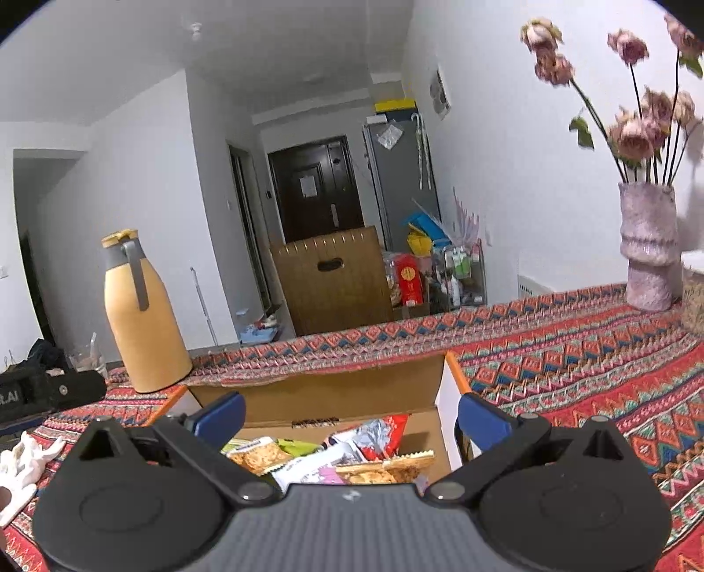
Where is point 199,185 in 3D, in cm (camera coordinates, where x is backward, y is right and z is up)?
(-240.4, -130.6, 112.8)

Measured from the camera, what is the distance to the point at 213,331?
281.1 centimetres

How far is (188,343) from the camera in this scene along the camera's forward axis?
2852 millimetres

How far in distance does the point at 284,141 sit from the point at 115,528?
16.549 feet

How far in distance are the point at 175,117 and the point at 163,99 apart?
0.283 meters

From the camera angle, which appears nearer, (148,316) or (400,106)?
(148,316)

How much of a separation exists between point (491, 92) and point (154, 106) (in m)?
2.810

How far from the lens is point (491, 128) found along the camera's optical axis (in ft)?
4.202

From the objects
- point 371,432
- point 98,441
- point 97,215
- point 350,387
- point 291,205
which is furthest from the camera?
point 291,205

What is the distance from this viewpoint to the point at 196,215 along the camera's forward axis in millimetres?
2489

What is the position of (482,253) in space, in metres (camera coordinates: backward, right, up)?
(-1.892, 0.802, 0.397)

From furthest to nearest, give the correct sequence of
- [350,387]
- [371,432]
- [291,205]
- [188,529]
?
[291,205] → [350,387] → [371,432] → [188,529]

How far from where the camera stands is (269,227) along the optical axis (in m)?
4.231

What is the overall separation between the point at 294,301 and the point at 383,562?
44.13 inches

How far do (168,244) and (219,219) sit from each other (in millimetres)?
532

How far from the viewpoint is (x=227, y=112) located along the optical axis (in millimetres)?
3021

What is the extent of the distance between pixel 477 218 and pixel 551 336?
5.319 ft

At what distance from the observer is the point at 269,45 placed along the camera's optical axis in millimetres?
2167

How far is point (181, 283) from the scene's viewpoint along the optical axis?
267.2cm

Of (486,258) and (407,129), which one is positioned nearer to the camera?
(486,258)

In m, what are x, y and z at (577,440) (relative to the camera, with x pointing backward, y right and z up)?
(-0.066, 0.058, -0.032)

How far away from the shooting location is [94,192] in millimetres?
2358

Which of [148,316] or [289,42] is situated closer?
[148,316]
